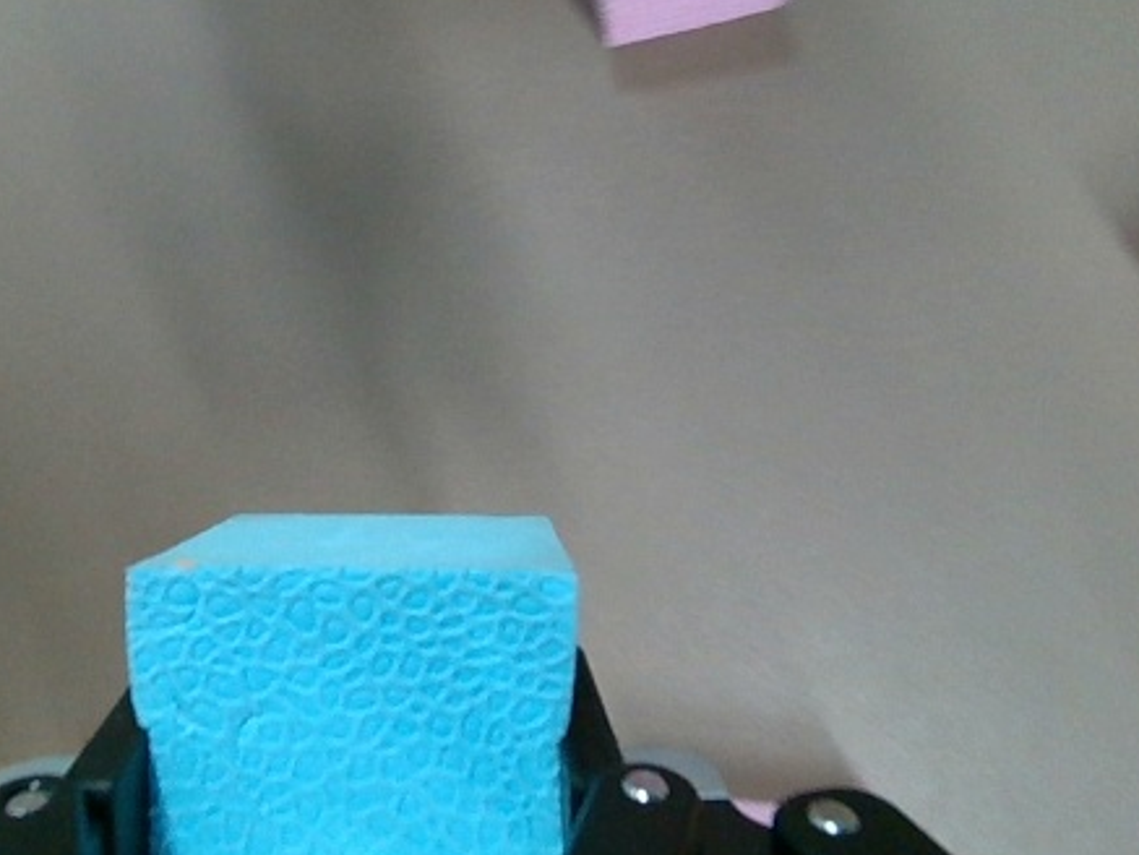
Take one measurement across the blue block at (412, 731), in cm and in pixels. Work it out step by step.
True size ≈ 5.3 cm
Edge pixels: (149, 731), (564, 731)
Size in the image = 564 - 149 = 415 px
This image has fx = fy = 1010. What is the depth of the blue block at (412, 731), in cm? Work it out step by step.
Distance = focal length · true size / size in the image = 1010 · 5.3 / 415 = 12.9 cm
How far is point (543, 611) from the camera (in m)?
0.13
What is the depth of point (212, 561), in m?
0.13
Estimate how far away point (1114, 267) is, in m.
0.31
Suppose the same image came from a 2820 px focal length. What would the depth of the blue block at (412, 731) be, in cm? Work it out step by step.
Distance = focal length · true size / size in the image = 2820 · 5.3 / 415 = 36.0 cm
